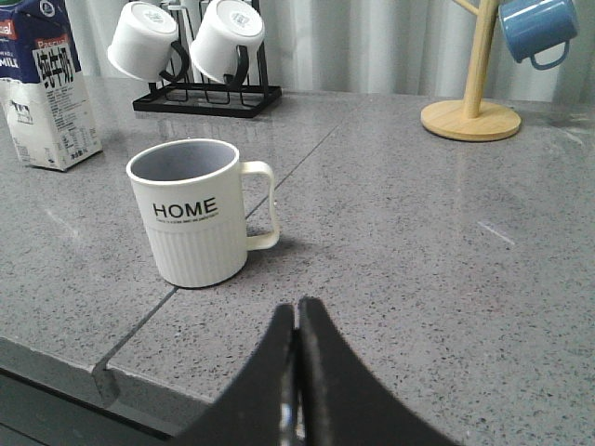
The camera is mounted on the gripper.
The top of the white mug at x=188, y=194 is 9.5 centimetres above the counter.
